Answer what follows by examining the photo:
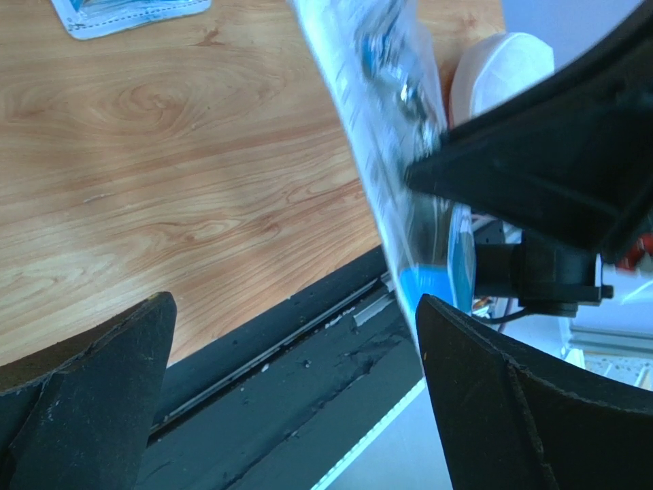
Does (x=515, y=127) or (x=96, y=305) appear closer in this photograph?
(x=515, y=127)

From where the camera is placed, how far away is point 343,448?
0.388m

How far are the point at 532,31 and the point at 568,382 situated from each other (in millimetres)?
719

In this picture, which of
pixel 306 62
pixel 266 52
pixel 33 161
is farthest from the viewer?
pixel 306 62

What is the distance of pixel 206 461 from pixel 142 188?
0.191 m

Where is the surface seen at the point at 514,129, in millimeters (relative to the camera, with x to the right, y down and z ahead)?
(69, -42, 167)

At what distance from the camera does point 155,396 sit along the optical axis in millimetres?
128

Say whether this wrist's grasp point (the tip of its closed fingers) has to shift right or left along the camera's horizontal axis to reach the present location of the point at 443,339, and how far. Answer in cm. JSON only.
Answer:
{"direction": "right", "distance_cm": 4.3}

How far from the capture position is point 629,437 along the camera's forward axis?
0.057m

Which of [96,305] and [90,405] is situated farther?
[96,305]

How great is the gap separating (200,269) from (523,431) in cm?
25.2

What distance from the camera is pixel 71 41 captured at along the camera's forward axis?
0.808 feet

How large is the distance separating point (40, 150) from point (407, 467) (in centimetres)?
43.0

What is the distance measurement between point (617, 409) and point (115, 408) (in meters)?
0.096

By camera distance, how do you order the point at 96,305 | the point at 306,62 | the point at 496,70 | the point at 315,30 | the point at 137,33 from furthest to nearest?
the point at 496,70
the point at 306,62
the point at 137,33
the point at 96,305
the point at 315,30

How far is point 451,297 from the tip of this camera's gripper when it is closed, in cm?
9.4

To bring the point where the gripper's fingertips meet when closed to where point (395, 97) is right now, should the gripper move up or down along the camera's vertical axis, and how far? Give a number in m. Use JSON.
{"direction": "up", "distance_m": 0.077}

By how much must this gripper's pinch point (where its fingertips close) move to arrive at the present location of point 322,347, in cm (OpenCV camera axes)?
(0.7, 6.7, 23.0)

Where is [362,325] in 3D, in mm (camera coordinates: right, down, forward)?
(32, 75, 414)

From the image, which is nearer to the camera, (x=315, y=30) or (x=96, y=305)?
(x=315, y=30)

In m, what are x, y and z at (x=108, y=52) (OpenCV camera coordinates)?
(-0.134, -0.118, 0.261)

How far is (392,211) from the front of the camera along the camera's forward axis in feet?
0.573

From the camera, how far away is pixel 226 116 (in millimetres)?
319

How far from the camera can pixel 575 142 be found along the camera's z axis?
162 mm

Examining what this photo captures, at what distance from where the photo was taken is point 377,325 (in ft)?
1.410

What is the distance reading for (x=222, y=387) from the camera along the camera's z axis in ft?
1.042

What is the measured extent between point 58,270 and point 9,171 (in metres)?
0.058
